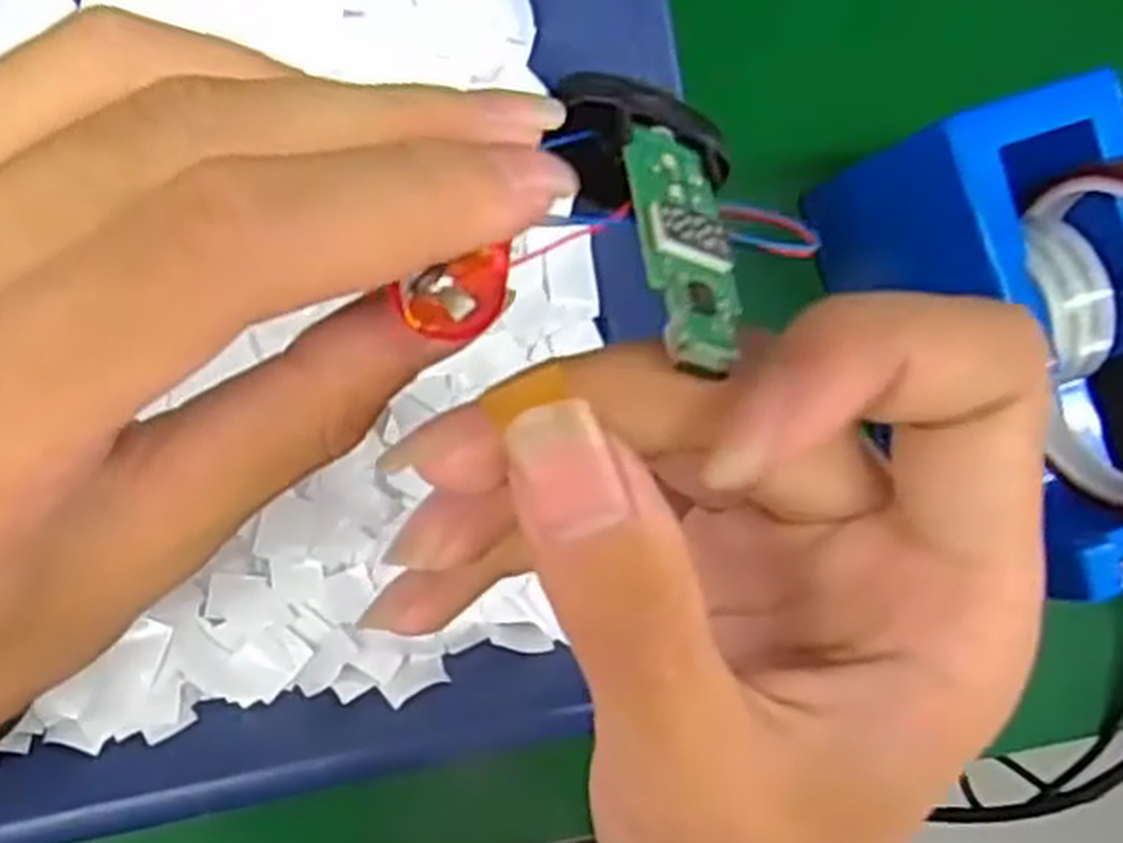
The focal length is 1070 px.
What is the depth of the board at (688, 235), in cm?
15.2
